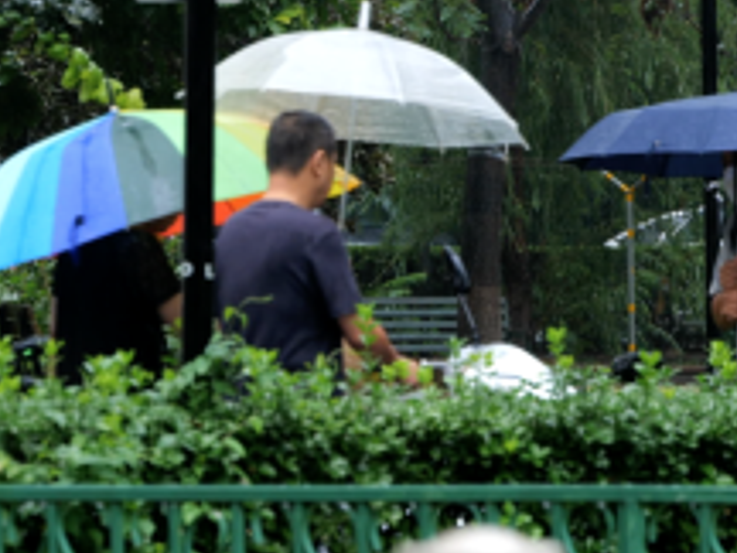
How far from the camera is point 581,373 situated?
1407 centimetres

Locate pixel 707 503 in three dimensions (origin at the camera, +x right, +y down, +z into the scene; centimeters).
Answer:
(70, 47, 1013)

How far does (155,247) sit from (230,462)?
3.94 m

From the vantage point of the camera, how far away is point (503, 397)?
13505mm

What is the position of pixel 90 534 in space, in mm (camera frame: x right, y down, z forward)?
(-648, 601, 11441)

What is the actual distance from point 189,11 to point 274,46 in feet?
27.9

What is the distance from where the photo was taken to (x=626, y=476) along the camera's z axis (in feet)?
43.8

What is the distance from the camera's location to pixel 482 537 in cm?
469

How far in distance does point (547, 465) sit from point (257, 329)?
1554 millimetres

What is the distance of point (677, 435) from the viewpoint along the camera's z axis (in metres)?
13.3

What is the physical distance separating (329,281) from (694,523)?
1621mm

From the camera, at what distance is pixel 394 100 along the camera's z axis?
2227 cm

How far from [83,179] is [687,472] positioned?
13.5ft

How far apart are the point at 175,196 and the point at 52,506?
20.5 ft

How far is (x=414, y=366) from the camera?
13982 mm

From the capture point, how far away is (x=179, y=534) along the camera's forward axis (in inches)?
431

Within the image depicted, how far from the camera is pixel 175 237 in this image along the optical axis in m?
20.7

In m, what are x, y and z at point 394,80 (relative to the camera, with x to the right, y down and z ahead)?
(0.12, -0.90, 22.50)
